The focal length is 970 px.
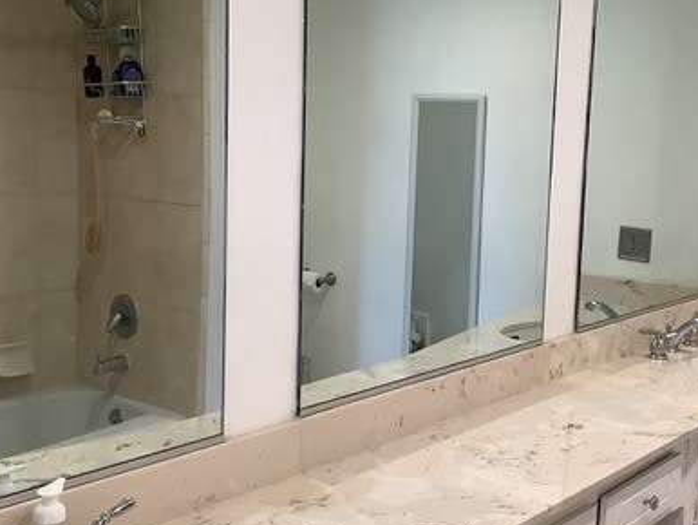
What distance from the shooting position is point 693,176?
3.20m

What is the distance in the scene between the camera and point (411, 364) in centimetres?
228

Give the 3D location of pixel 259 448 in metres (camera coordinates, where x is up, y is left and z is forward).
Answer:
(-0.34, 0.16, 1.77)

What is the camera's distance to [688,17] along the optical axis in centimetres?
306

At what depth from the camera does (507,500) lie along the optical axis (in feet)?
5.58

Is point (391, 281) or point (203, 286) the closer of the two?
point (203, 286)

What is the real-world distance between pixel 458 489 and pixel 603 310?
3.91ft

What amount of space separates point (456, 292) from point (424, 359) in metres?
0.44

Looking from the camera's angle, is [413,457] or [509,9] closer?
[413,457]

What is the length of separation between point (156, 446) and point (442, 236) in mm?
1364

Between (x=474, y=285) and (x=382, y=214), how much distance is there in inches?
13.3

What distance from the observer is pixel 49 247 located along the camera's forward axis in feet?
6.90

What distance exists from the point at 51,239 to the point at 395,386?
2.62 ft

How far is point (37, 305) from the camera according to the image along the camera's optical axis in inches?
81.2

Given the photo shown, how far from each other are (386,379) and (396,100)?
88 cm

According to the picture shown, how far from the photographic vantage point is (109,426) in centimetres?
178

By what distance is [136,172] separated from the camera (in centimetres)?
209

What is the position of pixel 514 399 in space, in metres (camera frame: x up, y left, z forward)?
(-0.34, -0.41, 2.38)

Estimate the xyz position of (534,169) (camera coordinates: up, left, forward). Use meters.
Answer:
(0.26, -0.52, 2.66)

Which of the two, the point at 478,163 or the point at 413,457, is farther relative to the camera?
the point at 478,163

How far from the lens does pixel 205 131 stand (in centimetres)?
186

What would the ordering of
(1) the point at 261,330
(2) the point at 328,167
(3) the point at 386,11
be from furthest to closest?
(3) the point at 386,11 → (2) the point at 328,167 → (1) the point at 261,330

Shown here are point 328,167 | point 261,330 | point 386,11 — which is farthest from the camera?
point 386,11
